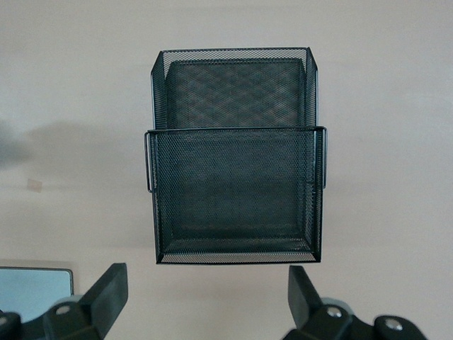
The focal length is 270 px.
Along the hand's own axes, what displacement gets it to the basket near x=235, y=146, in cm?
2.8 centimetres right / 6.3 centimetres up / 38.1 centimetres forward.
